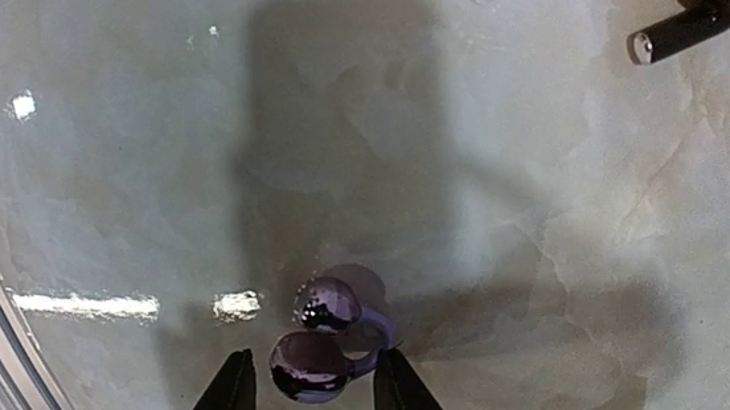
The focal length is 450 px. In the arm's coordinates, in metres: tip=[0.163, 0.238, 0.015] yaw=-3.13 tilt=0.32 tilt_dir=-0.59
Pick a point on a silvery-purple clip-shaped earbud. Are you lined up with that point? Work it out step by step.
Silvery-purple clip-shaped earbud: at (311, 368)
Going straight down, the gripper lands at: (314, 370)
Gap right in the picture ≈ 0.001 m
Gap up in the picture ≈ 0.006 m
Picture right, in the arm's axes = (cos(yaw), sin(yaw)) = (cos(-3.13), sin(-3.13)) = (-1.000, -0.012)
Picture up, in the arm's axes = (-sin(yaw), cos(yaw)) = (0.012, -1.000)
Move = gap right · picture right + gap up · picture up = 0.001 · (-1.000, -0.012) + 0.006 · (0.012, -1.000) = (-0.001, -0.006) m
Goal = tip + move = (0.163, 0.238) + (-0.001, -0.006) = (0.162, 0.232) m
Distance to move = √((-0.001)² + (-0.006)²) = 0.006 m
Lined up (within 0.02 m)? 0.006 < 0.02, so yes
